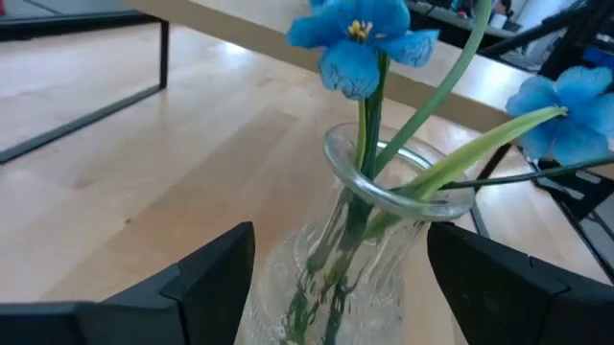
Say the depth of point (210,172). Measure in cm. 28.1
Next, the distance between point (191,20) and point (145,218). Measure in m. 0.141
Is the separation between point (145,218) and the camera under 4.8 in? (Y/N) N
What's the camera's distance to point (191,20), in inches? 5.7
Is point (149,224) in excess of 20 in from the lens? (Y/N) N
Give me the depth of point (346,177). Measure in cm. 11.7
